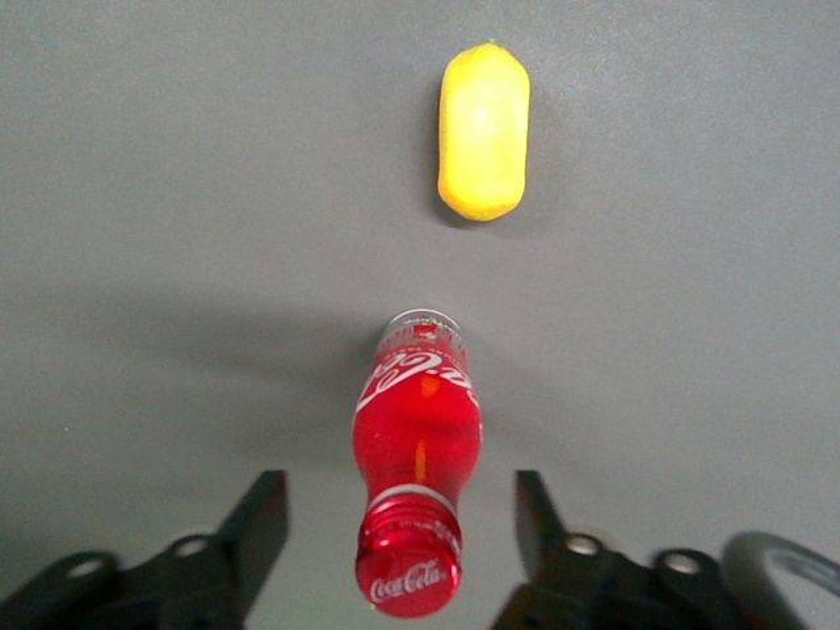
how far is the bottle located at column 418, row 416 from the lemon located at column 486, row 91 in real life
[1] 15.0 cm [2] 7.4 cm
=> 1
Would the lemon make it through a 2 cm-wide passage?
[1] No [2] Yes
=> 1
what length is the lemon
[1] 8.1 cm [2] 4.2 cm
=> 1
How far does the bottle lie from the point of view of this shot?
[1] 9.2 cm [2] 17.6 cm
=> 2
